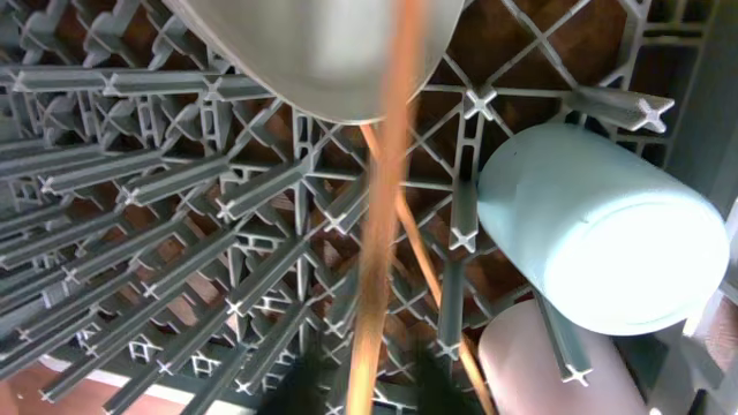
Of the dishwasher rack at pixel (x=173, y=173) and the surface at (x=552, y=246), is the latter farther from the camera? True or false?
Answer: false
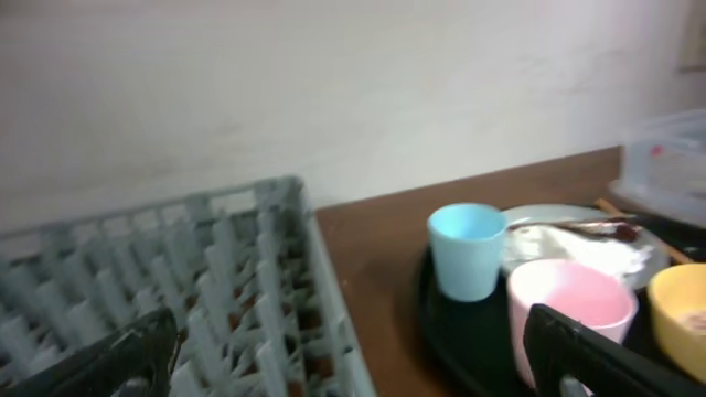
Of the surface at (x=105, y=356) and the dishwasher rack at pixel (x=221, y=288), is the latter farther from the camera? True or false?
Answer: true
